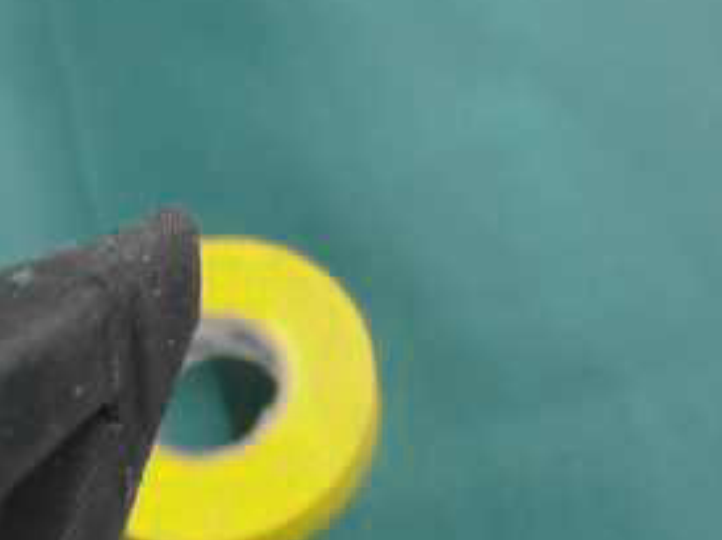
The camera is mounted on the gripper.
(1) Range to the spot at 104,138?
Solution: 0.436 m.
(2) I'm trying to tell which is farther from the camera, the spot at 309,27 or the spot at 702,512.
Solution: The spot at 309,27.
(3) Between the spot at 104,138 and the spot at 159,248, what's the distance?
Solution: 0.298 m.
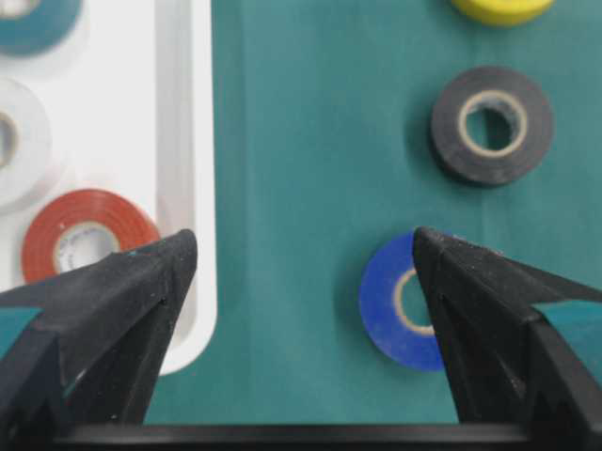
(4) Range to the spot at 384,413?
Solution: 0.331 m.
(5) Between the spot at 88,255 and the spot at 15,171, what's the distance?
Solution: 0.061 m.
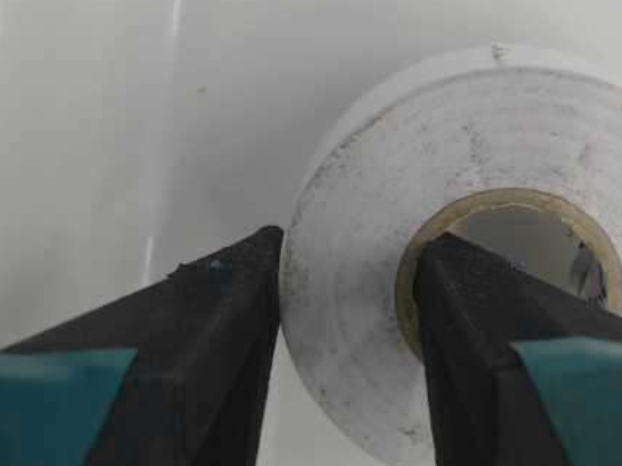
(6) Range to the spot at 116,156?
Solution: 0.176 m.
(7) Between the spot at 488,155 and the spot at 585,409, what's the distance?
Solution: 0.055 m.
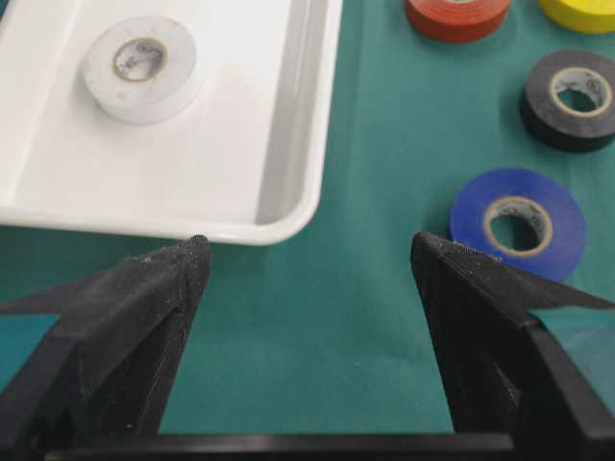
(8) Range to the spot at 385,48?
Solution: 0.419 m.
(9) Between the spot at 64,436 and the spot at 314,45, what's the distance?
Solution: 0.337 m.
